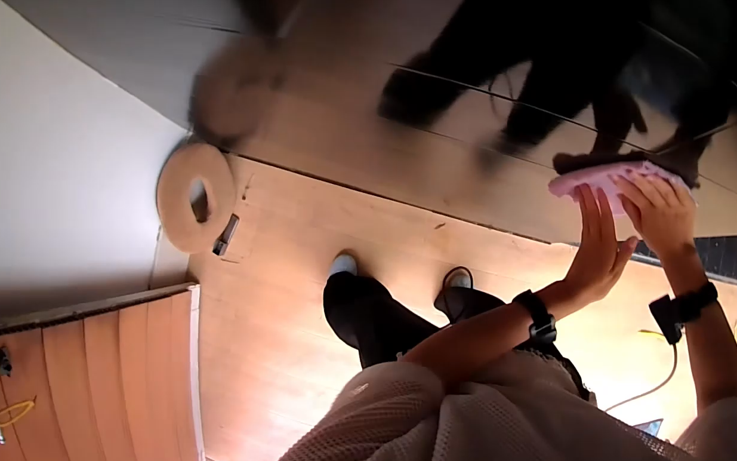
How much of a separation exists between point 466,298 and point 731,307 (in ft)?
5.348

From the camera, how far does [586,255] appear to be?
412 mm

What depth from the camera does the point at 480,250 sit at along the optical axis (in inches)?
50.54

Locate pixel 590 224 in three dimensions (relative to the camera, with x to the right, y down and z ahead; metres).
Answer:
(0.278, -0.001, 0.405)

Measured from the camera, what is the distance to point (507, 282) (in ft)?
4.217

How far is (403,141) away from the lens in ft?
4.149

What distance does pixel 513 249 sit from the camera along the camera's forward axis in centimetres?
128.6

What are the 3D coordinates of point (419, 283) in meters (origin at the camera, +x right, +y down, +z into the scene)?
(0.174, 0.186, 1.262)

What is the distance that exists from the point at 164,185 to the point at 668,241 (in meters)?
1.165

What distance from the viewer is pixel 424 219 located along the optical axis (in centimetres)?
128.0

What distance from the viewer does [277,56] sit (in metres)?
1.152

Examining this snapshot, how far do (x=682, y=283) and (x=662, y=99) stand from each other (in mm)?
1869

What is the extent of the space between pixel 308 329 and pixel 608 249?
114.0 cm

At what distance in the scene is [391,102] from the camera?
1181mm

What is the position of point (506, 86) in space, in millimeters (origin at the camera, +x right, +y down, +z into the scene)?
(289, -305, 699)

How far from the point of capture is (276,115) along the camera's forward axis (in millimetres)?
1221
